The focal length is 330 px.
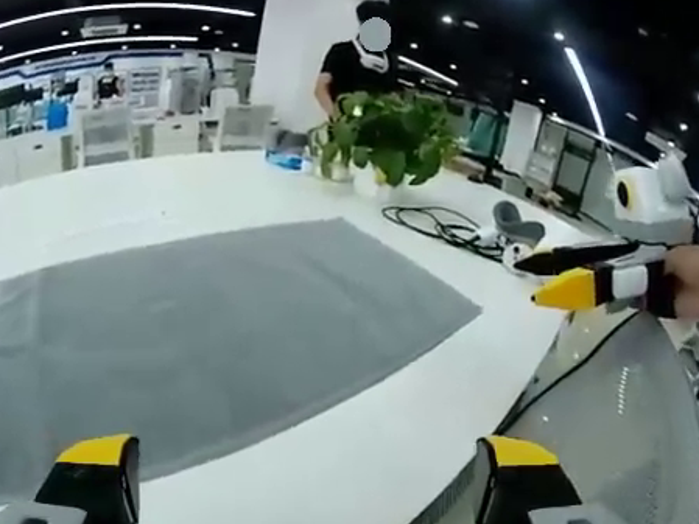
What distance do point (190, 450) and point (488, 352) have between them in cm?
33.9

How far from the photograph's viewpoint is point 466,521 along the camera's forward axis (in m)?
0.178

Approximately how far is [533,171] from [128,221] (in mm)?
6460

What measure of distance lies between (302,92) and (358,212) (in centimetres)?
279.8

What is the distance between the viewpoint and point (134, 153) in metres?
2.189

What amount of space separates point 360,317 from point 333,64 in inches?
66.00

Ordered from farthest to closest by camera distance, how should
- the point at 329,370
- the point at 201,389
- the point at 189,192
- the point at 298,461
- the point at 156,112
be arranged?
the point at 156,112, the point at 189,192, the point at 329,370, the point at 201,389, the point at 298,461

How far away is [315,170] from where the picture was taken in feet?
3.111

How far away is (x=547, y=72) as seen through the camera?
3.708 m

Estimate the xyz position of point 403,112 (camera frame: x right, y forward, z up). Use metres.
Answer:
(0.133, 0.718, 0.354)

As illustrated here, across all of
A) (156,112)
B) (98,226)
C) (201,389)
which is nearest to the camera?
(201,389)

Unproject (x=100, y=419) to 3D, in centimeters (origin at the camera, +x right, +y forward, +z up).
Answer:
(-19.2, 17.9, -11.8)

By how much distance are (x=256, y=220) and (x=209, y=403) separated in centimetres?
40.3

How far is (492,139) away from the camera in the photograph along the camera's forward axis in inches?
69.37

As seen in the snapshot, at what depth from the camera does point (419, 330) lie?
0.380m

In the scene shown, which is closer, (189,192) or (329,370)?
(329,370)

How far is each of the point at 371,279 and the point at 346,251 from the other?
0.086m

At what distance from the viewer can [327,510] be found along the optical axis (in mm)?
172

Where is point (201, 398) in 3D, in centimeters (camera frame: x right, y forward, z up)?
(-11.8, 22.9, -10.9)

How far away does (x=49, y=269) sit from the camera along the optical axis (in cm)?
31.8

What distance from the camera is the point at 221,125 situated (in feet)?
8.205

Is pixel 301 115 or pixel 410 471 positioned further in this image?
pixel 301 115

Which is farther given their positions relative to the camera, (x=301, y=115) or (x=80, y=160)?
(x=301, y=115)
